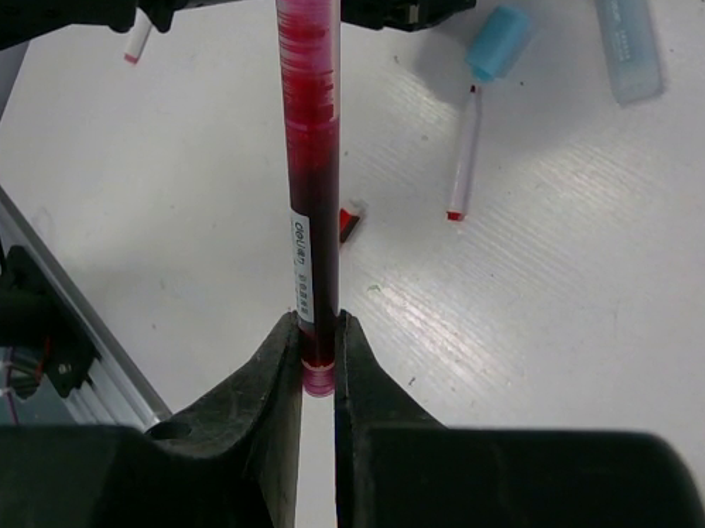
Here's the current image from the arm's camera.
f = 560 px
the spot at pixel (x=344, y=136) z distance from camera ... 16 in
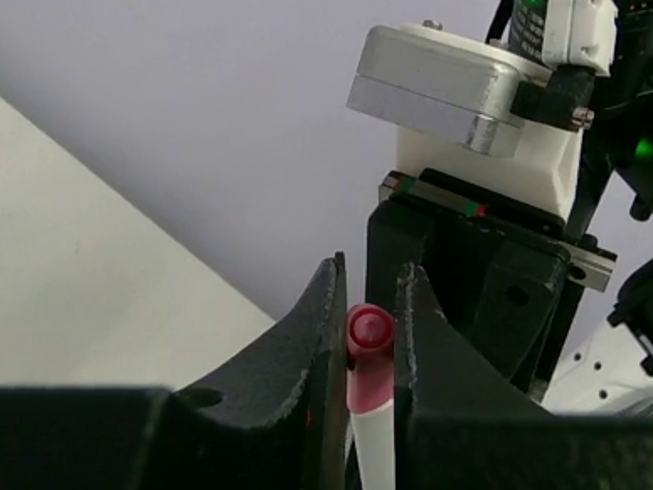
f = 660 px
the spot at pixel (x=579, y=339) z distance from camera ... 32 in
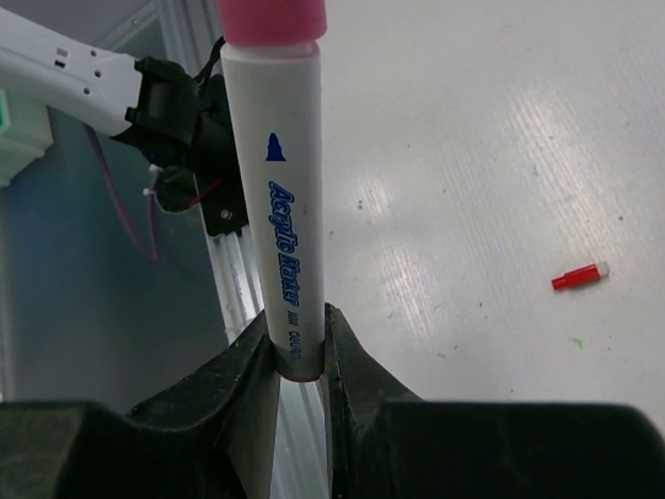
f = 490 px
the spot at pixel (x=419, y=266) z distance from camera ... 18 in
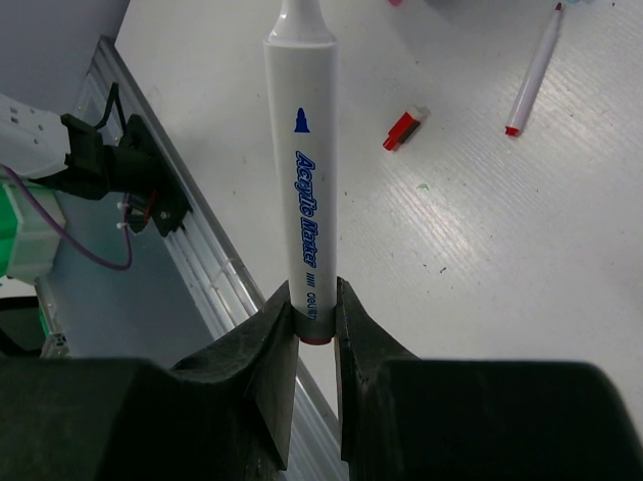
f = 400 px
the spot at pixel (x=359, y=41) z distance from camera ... 14 in
